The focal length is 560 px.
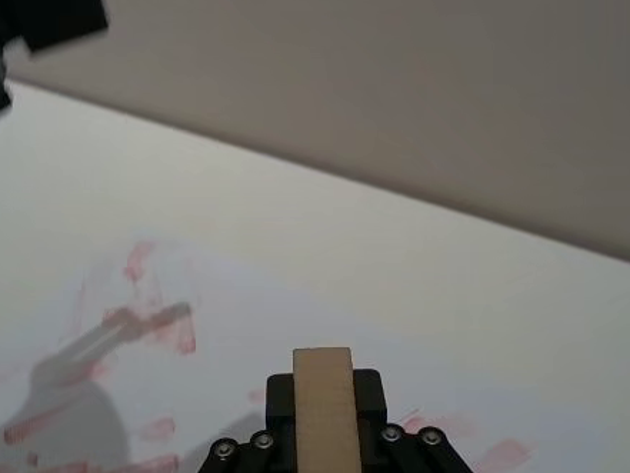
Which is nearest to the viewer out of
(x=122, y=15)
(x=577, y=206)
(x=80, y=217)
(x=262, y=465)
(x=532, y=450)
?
(x=262, y=465)

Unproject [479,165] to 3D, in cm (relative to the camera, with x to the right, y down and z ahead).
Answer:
(10.5, -4.6, 36.1)

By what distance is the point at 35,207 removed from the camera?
39.1 centimetres

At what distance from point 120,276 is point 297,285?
0.361ft

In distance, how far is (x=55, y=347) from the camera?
1.015 ft

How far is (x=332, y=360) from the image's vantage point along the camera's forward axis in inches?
6.68

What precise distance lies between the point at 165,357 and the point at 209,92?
0.235 metres

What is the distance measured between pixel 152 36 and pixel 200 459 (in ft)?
1.093

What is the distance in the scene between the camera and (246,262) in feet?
1.141

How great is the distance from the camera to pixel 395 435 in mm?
148

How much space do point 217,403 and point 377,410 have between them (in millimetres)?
145

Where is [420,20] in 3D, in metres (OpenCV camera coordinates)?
(0.061, -0.125, 0.327)

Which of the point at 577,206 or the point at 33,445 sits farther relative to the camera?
the point at 577,206

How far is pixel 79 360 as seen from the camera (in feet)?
0.992

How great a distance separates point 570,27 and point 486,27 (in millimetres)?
43

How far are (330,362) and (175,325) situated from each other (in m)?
0.170

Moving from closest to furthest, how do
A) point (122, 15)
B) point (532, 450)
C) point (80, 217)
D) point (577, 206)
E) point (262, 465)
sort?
point (262, 465) < point (532, 450) < point (577, 206) < point (80, 217) < point (122, 15)

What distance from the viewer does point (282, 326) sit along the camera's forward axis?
12.26 inches

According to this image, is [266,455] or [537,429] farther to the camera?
[537,429]

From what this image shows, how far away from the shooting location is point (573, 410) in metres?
0.266

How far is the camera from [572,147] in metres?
0.322

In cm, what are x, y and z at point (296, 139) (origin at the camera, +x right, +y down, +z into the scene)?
(-1.4, -7.4, 43.0)

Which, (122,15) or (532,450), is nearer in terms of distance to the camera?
(532,450)
